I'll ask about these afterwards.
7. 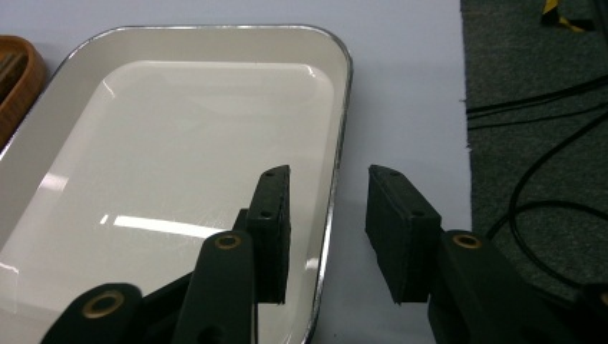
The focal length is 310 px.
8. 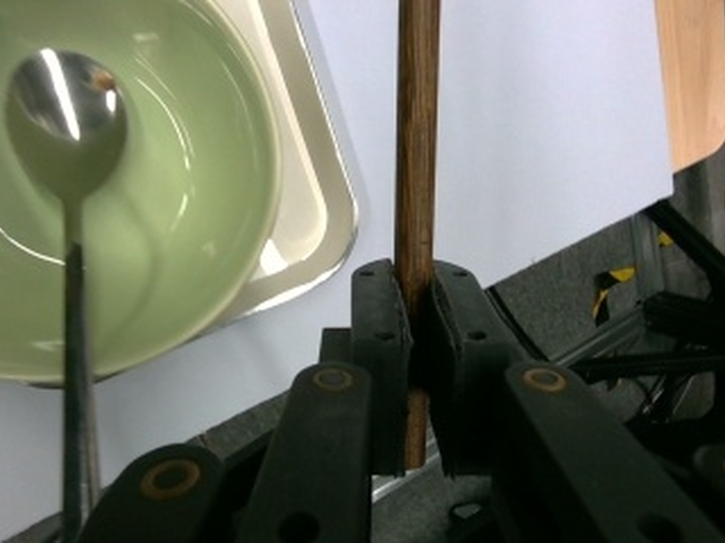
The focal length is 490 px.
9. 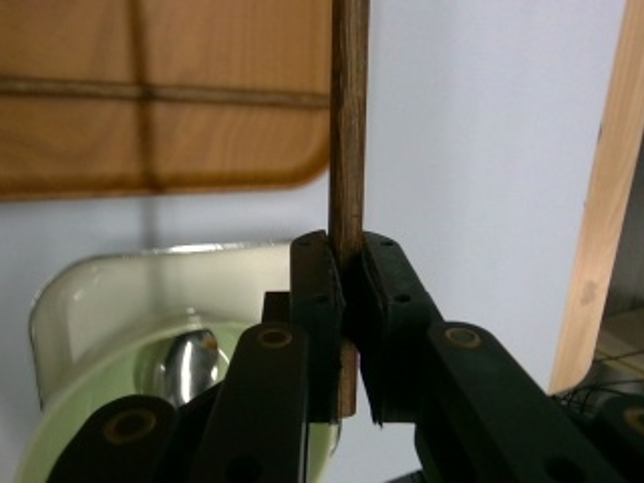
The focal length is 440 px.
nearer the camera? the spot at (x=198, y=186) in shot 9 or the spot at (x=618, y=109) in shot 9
The spot at (x=198, y=186) in shot 9

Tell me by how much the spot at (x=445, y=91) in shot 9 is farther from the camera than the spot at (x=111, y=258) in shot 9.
2.7 inches

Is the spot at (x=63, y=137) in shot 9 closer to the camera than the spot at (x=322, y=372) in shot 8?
No

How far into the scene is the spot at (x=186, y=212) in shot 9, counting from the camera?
8.0 inches

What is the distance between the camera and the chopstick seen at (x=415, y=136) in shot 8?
3.4 inches

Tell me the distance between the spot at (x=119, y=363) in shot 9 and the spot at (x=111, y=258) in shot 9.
1.8 inches

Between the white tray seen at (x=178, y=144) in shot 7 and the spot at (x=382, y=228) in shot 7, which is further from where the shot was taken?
The white tray seen at (x=178, y=144) in shot 7

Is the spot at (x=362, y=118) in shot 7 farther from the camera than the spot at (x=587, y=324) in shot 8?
No

